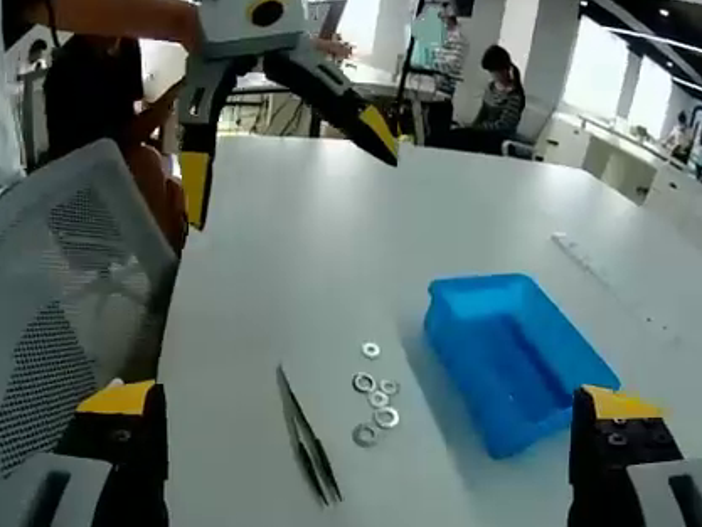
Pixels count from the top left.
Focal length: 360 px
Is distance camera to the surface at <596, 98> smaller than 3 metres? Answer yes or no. No.
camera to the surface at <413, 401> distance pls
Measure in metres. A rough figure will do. 0.27 metres.
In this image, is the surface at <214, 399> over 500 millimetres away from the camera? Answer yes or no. No.
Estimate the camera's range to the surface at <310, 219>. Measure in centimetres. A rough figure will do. 49 centimetres.
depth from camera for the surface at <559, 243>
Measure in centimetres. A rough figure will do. 54 centimetres.
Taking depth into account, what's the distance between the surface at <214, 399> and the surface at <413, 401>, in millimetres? 156 millimetres.
